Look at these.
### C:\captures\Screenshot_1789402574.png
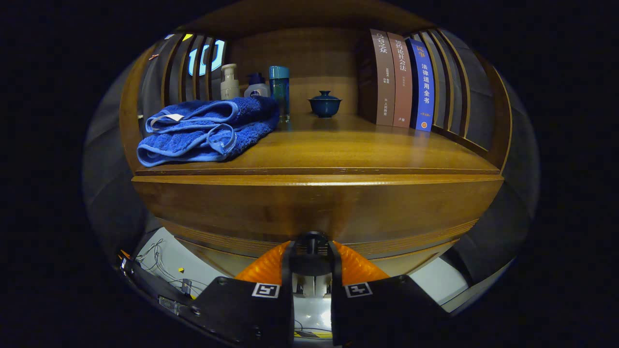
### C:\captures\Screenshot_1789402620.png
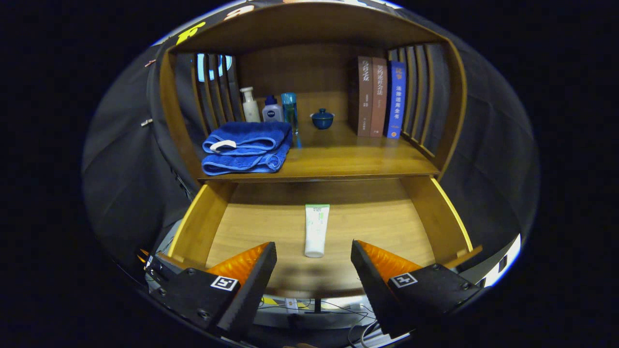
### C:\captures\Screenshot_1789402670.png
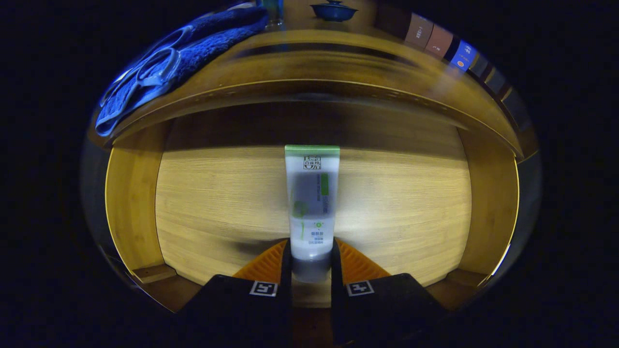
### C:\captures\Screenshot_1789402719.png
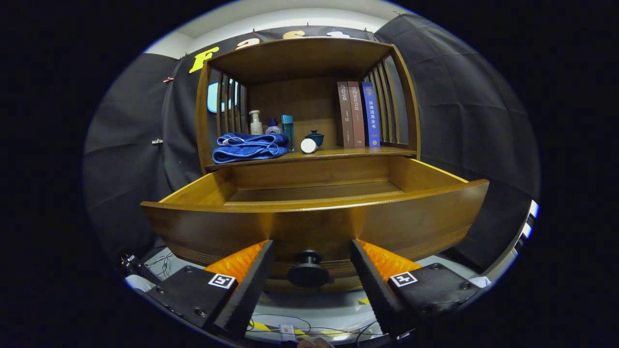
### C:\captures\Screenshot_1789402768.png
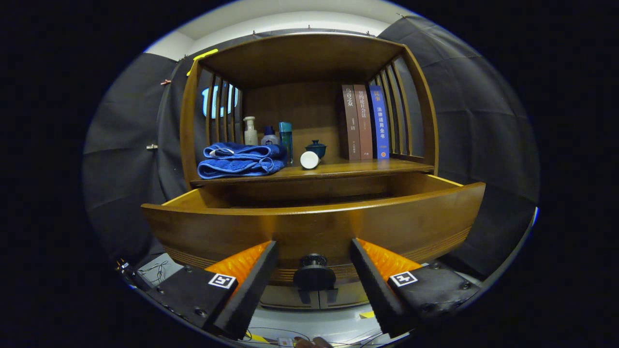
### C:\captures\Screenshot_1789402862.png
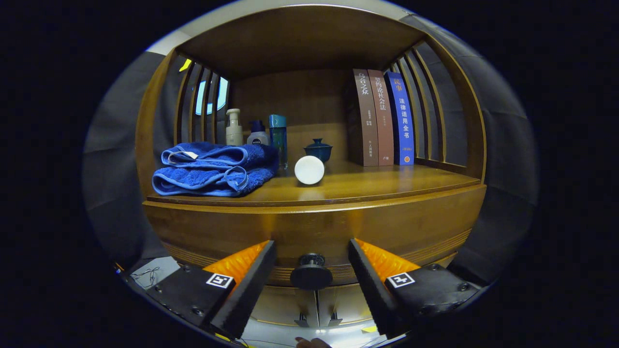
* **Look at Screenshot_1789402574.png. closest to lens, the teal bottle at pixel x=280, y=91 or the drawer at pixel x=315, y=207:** the drawer
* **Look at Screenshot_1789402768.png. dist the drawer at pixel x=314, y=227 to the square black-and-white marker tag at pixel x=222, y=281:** 9 cm
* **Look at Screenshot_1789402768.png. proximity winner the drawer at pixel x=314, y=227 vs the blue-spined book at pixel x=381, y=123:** the drawer
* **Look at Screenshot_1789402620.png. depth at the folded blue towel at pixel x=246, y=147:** 29 cm
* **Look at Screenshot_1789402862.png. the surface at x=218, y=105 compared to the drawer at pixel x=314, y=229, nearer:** the drawer at pixel x=314, y=229
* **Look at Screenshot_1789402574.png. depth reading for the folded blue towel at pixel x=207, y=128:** 12 cm
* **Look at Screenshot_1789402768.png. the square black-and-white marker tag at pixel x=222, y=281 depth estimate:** 6 cm
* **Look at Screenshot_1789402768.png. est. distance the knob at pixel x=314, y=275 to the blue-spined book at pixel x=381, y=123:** 47 cm
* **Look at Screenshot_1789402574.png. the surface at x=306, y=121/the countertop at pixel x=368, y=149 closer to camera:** the countertop at pixel x=368, y=149
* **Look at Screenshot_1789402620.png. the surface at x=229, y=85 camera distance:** 38 cm
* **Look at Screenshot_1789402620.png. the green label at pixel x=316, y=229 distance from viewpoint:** 31 cm
